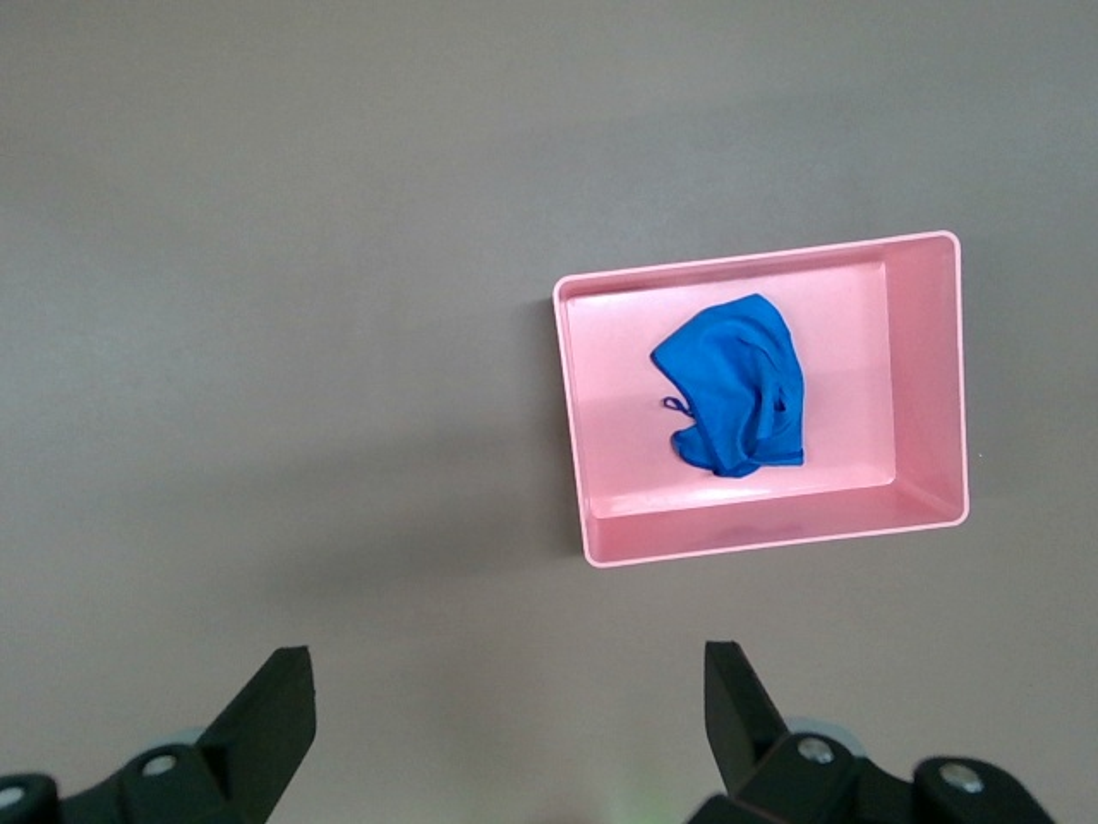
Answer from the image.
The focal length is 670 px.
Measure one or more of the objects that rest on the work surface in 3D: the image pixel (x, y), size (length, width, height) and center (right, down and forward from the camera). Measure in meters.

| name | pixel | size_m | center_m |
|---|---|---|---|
| pink plastic bin | [875, 325] | [0.324, 0.249, 0.085] | [0.179, -0.011, 0.585] |

